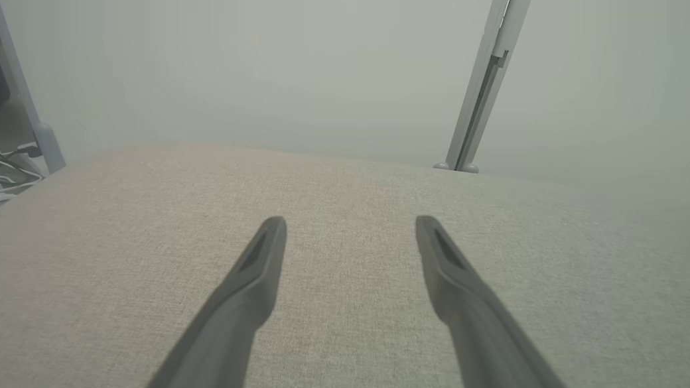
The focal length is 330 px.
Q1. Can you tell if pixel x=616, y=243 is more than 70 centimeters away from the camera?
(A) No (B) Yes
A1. (A) No

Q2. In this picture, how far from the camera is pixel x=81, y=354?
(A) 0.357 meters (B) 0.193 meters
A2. (B) 0.193 meters

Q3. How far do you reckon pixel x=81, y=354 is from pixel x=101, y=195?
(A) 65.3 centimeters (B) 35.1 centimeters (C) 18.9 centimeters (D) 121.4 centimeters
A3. (C) 18.9 centimeters

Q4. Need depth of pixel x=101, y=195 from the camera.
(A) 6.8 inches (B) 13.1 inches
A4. (B) 13.1 inches

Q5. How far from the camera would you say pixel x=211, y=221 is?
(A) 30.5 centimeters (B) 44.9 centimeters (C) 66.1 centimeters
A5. (A) 30.5 centimeters

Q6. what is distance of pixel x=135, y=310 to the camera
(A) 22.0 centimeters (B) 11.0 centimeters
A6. (A) 22.0 centimeters

